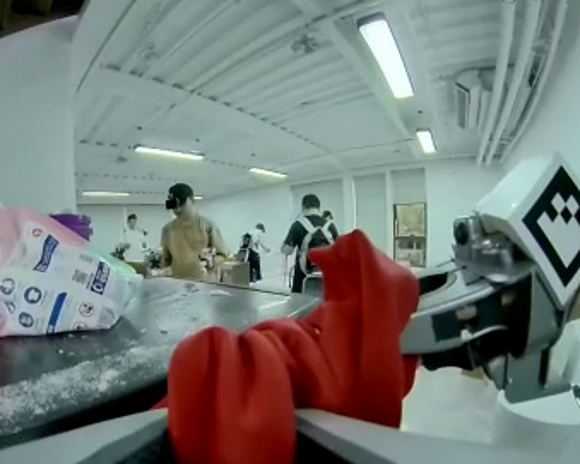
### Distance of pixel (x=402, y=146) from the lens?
about 4.5 meters

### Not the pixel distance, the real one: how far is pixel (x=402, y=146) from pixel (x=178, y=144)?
about 3.7 meters

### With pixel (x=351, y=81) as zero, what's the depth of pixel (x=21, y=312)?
about -2.6 meters

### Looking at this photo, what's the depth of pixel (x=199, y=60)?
about 2.1 meters

